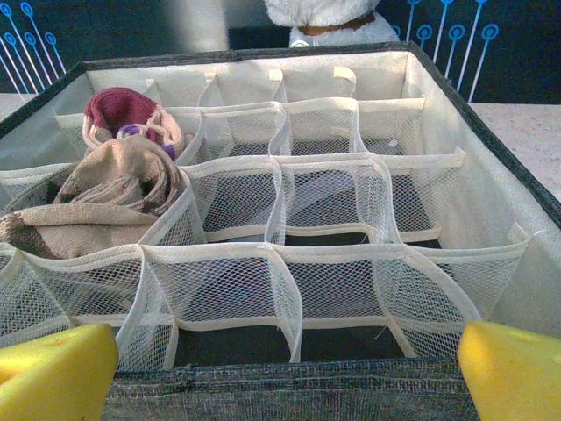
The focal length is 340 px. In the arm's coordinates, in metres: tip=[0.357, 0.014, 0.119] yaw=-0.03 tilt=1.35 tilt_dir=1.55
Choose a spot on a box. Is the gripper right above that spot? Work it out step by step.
Box: pixel (290, 399)
Going straight down, the gripper lands at: (289, 372)
Error right in the picture: about -0.001 m
Error up in the picture: about -0.004 m
Picture right, in the arm's axes = (cos(yaw), sin(yaw)) = (cos(-0.03), sin(-0.03)) = (1.000, -0.030)
Picture up, in the arm's axes = (-sin(yaw), cos(yaw)) = (0.030, 1.000)
Move = error right * picture right + error up * picture up = -0.001 * (1.000, -0.030) + (-0.004) * (0.030, 1.000) = (-0.001, -0.004) m
New position = tip + move = (0.357, 0.014) + (-0.001, -0.004) = (0.356, 0.010) m
Length of the move = sqrt((-0.001)^2 + (-0.004)^2) = 0.004 m
Lined up (within 0.02 m)? 0.004 < 0.02, so yes
